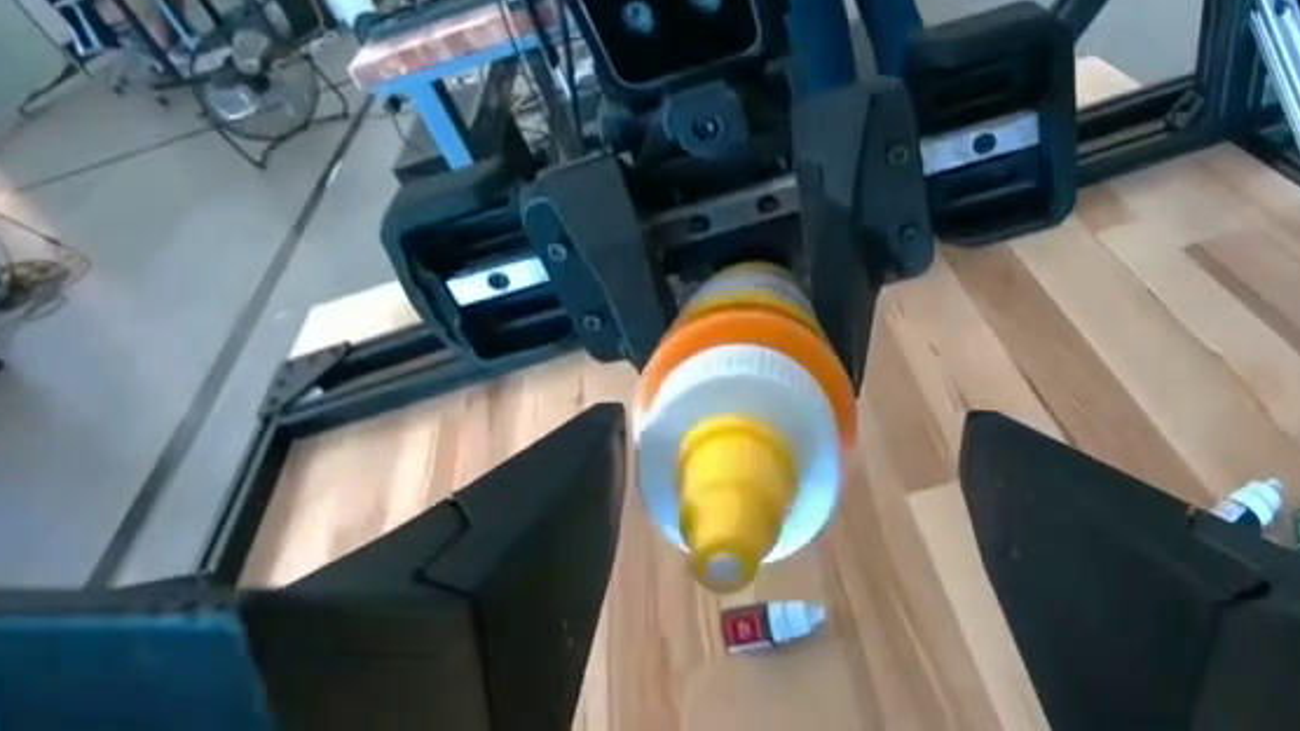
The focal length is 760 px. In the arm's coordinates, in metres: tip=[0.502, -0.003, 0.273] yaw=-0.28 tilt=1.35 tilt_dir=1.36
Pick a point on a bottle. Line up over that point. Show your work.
Bottle: at (743, 404)
Going straight down, the gripper lands at: (810, 447)
Offset right in the picture ~ -0.005 m
Offset up in the picture ~ -0.004 m
Picture right, in the arm's axes = (cos(yaw), sin(yaw)) = (cos(-0.28), sin(-0.28)) = (0.961, -0.276)
Picture up, in the arm's axes = (-sin(yaw), cos(yaw)) = (0.276, 0.961)
Move = offset right * picture right + offset up * picture up = -0.005 * (0.961, -0.276) + (-0.004) * (0.276, 0.961) = (-0.006, -0.002) m
Target = tip + move = (0.502, -0.003) + (-0.006, -0.002) = (0.496, -0.005) m
Length of the move = sqrt((-0.006)**2 + (-0.002)**2) = 0.006 m
Lined up to begin with (within 0.02 m)? 0.006 < 0.02, so yes
